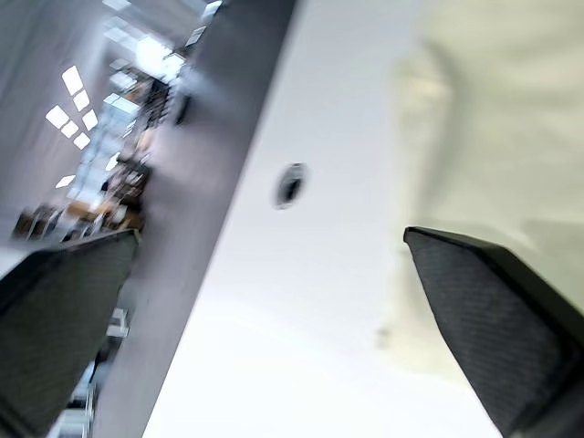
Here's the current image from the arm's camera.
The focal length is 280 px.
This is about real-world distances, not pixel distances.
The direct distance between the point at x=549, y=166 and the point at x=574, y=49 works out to 0.08 m.
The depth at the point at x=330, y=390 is 0.24 m.
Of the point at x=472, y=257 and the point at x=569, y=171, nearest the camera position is the point at x=472, y=257.
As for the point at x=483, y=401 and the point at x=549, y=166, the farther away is the point at x=549, y=166.
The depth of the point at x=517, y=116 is 0.19 m.
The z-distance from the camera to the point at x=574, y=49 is 0.17 m.
